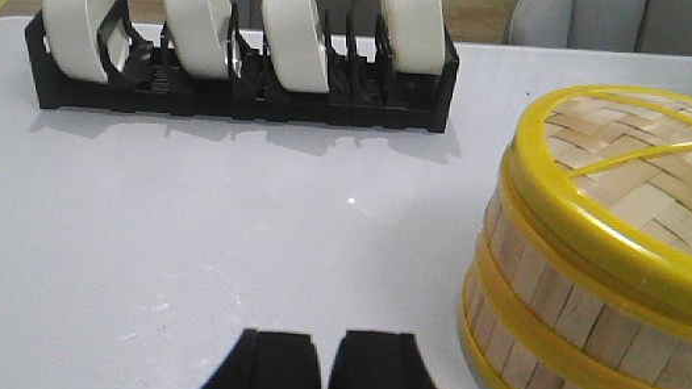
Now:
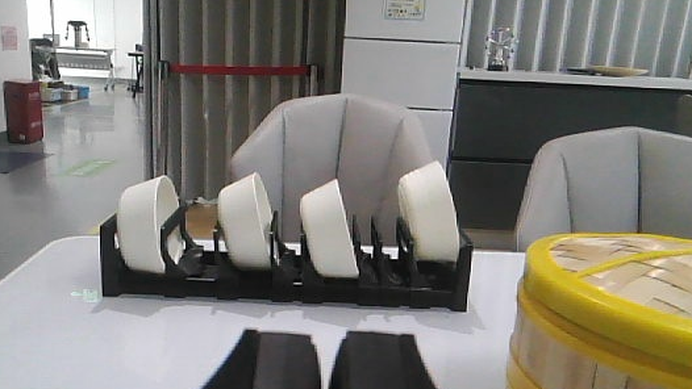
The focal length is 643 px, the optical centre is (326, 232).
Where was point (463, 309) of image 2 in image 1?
[441, 130]
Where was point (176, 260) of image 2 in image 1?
[121, 66]
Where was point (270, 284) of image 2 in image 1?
[229, 99]
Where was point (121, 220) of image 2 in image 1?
[49, 19]
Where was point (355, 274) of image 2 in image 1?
[325, 90]
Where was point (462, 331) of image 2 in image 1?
[437, 160]
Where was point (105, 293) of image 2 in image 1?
[43, 106]
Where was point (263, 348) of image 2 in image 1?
on the gripper
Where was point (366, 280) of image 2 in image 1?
[337, 96]
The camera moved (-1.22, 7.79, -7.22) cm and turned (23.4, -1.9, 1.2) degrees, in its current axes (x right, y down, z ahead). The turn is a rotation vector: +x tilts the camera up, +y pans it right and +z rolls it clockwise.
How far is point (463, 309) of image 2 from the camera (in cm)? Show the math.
In image 1: (441, 130)
Lens distortion: small
With the camera's turn undone = (441, 130) rotated by (-23.4, 1.9, -1.2) degrees = (466, 394)
Parallax in y = 394 - 309 = 85 px
Pixels from centre = 394 - 232 = 162 px
Depth = (focal length * move down - pixels from centre * move ahead) / parallax = (643 * 7.79 - 162 * (-7.22)) / 85 = (5008.97 - (-1169.64)) / 85 = 6178.61 / 85 = 72.7 cm
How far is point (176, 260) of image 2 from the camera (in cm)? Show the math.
In image 1: (121, 66)
Lens distortion: small
With the camera's turn undone = (121, 66) rotated by (-23.4, 1.9, -1.2) degrees = (147, 337)
Parallax in y = 337 - 260 = 77 px
Pixels from centre = 337 - 232 = 105 px
Depth = (focal length * move down - pixels from centre * move ahead) / parallax = (643 * 7.79 - 105 * (-7.22)) / 77 = (5008.97 - (-758.1)) / 77 = 5767.07 / 77 = 74.9 cm
